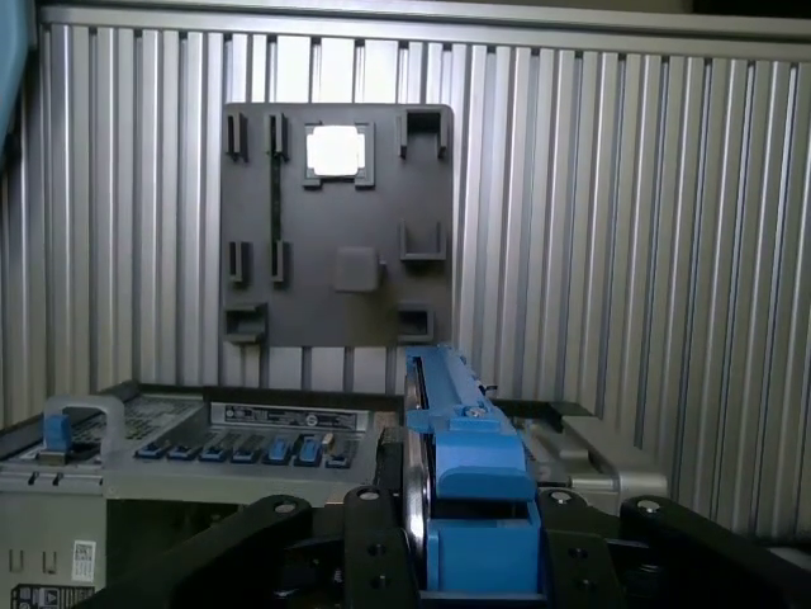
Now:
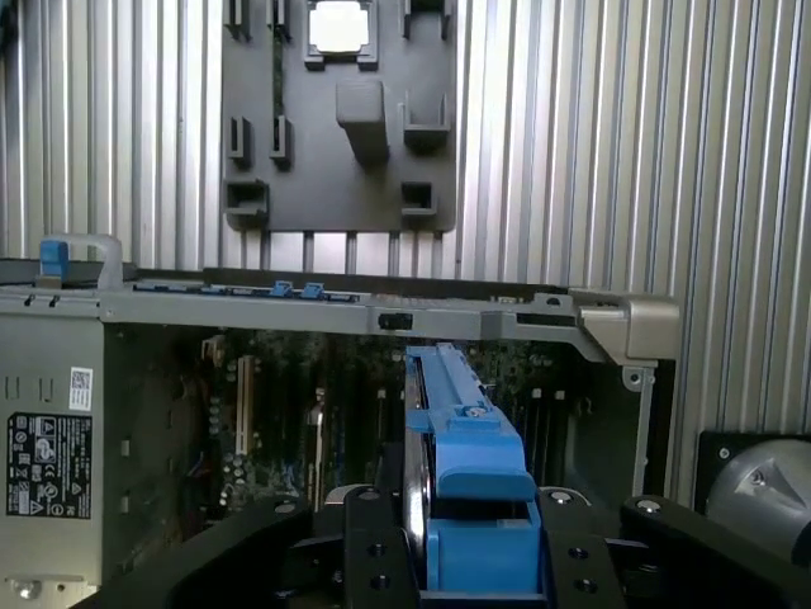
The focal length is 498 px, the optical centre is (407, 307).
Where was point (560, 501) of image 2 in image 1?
on the gripper
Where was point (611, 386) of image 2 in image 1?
hidden
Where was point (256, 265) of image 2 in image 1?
[255, 378]
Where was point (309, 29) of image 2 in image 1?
[307, 153]
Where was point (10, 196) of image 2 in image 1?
[14, 314]
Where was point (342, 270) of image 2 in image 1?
[340, 384]
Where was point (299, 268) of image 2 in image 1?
[298, 382]
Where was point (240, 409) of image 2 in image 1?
hidden
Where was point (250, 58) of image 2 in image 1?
[248, 183]
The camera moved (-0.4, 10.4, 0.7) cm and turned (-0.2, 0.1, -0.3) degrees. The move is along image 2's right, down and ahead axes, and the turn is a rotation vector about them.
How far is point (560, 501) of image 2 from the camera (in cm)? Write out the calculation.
In image 1: it moves with the camera, so can't triangulate
Depth ≈ 10.2 cm
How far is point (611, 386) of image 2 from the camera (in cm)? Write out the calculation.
In image 1: hidden, so can't triangulate
Depth ≈ 35.6 cm
